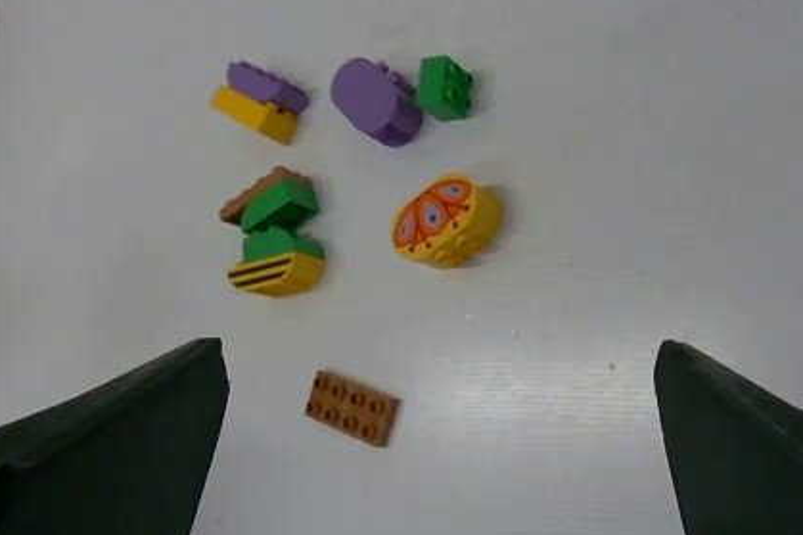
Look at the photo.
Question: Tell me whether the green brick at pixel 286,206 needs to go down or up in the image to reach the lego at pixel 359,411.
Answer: down

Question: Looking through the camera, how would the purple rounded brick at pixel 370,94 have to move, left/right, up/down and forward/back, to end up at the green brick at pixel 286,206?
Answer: 6.0 centimeters left / 7.1 centimeters down / 2.2 centimeters forward

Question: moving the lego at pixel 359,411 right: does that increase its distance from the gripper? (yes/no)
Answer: no

